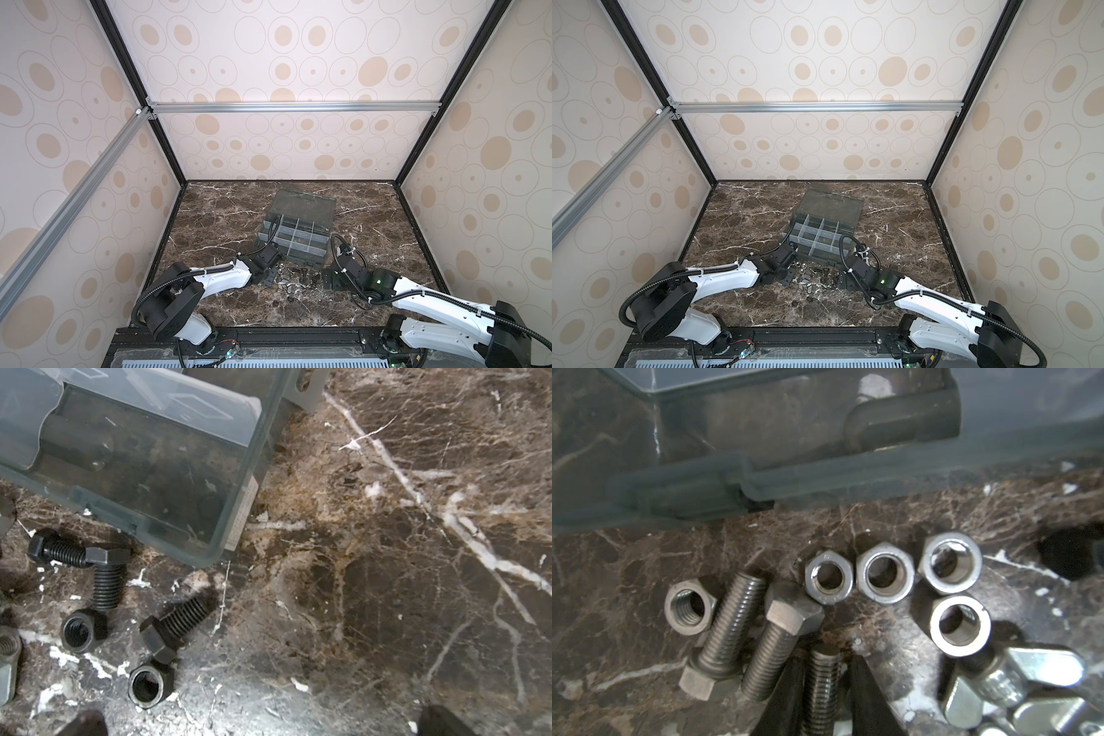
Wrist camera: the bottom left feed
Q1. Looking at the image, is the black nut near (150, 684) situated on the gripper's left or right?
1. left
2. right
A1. 1

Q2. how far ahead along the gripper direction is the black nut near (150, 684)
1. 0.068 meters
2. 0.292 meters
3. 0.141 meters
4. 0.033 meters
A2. 1

